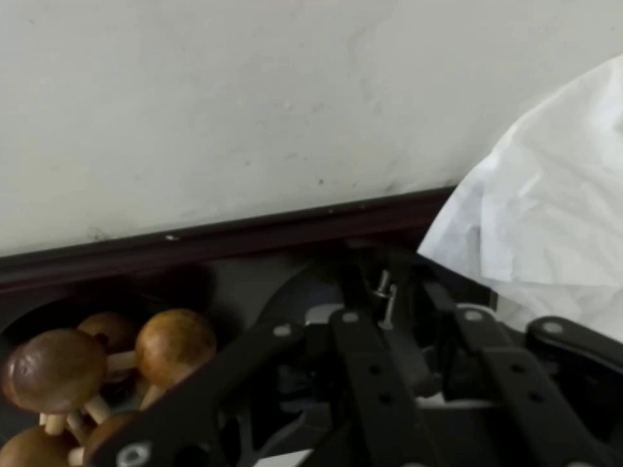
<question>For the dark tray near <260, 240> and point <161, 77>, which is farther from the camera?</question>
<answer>the dark tray near <260, 240></answer>
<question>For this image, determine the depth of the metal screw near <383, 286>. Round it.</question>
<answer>7 in</answer>
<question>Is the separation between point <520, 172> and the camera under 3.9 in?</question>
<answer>no</answer>
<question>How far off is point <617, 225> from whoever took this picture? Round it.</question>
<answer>6 in</answer>
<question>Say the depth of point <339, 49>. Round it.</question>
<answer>6 in</answer>
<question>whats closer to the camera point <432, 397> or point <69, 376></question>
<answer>point <69, 376></answer>
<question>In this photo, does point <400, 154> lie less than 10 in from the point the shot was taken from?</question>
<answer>yes</answer>
